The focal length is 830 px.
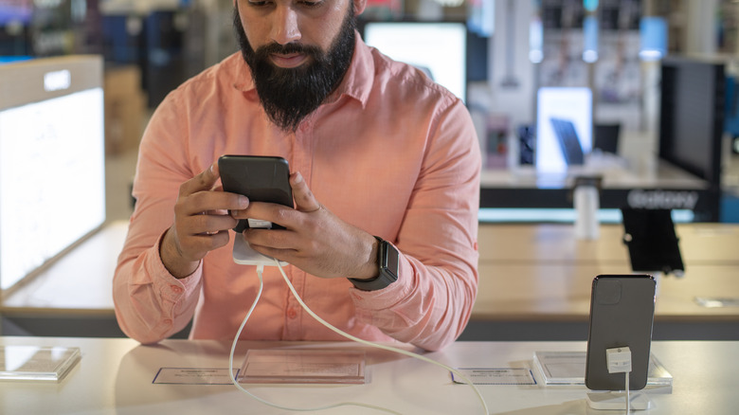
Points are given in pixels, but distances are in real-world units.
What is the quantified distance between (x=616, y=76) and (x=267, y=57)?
7.73 m

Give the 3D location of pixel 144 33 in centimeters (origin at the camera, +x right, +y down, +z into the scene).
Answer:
(-269, -208, 990)

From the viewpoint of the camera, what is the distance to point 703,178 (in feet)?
11.6

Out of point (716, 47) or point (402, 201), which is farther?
point (716, 47)

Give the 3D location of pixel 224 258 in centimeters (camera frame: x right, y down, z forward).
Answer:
(-27, 9, 152)

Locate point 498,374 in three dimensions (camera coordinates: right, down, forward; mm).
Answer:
(206, 267, 1318)

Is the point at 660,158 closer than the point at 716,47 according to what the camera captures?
Yes

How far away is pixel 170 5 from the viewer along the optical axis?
1008cm

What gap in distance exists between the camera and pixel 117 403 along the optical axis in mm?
1201

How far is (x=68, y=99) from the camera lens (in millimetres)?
2344

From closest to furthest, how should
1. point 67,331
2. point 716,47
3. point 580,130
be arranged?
point 67,331 < point 580,130 < point 716,47

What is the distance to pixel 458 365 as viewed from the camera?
1.36m

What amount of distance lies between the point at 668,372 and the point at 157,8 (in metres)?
9.60

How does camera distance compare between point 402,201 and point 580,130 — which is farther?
point 580,130

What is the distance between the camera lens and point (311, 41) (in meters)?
1.43

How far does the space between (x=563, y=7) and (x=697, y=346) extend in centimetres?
645

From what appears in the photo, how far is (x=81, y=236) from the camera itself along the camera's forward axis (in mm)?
2482

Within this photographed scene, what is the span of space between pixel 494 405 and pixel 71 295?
48.9 inches

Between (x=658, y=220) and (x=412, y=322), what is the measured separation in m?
0.80

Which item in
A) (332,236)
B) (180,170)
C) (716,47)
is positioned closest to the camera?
(332,236)

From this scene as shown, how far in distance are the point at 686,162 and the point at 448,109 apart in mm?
2541

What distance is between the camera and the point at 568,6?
7.45 m

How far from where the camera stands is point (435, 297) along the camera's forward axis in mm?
1366
